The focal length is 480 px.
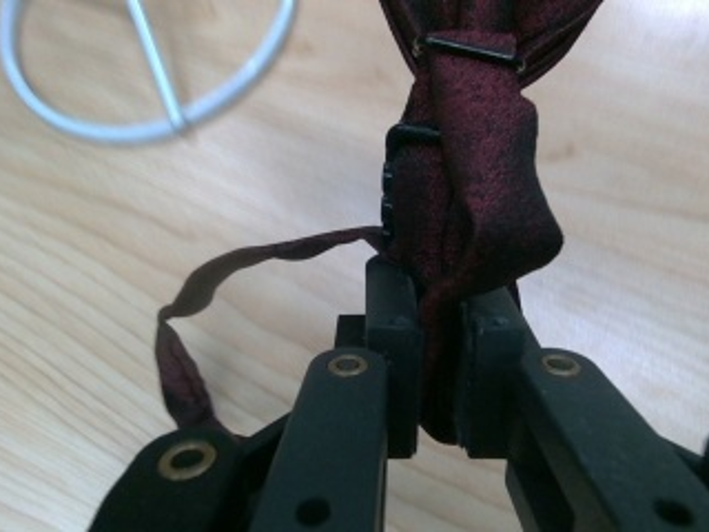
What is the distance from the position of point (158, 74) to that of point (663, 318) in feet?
0.718

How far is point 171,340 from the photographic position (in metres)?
0.187

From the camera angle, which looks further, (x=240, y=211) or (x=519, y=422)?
(x=240, y=211)

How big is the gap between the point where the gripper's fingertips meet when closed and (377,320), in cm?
3.5

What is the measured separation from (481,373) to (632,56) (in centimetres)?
17.7

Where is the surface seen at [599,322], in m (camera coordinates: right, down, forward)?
(0.087, 0.020, 0.165)

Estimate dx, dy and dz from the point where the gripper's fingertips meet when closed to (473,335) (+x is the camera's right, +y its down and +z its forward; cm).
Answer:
(0.3, 0.5, -3.4)

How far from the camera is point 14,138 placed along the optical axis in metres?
0.219

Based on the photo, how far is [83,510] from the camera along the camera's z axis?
177 mm

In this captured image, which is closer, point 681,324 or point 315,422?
point 315,422

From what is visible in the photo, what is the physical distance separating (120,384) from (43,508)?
49 mm

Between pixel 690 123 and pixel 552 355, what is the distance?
0.519 feet

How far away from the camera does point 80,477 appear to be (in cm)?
17.9

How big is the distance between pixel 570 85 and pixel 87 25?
21.6 cm

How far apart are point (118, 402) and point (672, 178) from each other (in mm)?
224

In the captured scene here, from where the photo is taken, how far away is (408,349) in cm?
7.7

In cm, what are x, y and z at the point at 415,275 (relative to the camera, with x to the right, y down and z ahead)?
(1.1, 0.2, 8.9)

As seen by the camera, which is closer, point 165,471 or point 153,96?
point 165,471

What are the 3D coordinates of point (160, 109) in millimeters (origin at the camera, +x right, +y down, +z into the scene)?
(-83, -67, 212)

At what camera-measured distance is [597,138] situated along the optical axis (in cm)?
18.1

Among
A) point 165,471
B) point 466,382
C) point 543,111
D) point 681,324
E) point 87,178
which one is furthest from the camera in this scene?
point 87,178

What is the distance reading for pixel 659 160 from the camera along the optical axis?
0.175 meters

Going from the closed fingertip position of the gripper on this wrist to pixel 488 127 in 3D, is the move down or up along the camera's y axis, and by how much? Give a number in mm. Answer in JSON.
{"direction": "up", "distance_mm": 28}

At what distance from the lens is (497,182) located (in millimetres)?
71

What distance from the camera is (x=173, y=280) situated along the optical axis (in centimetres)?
19.3

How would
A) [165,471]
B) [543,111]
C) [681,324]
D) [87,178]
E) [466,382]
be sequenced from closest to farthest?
[165,471]
[466,382]
[681,324]
[543,111]
[87,178]

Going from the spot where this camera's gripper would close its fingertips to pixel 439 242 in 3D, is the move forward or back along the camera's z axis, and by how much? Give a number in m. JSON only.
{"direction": "back", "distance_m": 0.027}
